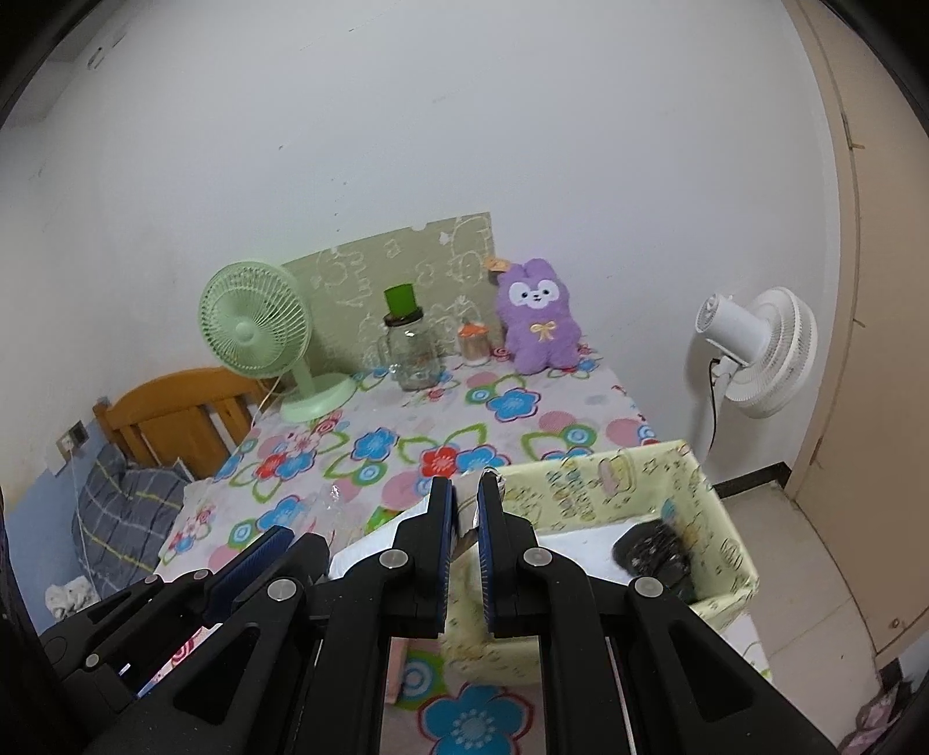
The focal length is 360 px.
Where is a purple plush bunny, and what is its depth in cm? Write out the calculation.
Location: (543, 334)
Edges: (504, 324), (569, 309)
Apparent size = √((569 − 504)² + (324 − 309)²) = 67 px
True size ≈ 12.2 cm
Distance = focal length × true size ÷ apparent size = 360 × 12.2 ÷ 67 = 65.6 cm
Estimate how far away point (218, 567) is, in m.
0.35
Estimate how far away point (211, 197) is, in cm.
57.9
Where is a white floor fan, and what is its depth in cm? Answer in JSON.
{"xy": [766, 342], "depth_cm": 51.9}
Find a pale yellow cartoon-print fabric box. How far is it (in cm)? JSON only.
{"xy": [659, 481], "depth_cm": 28.0}
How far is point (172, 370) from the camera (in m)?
0.79
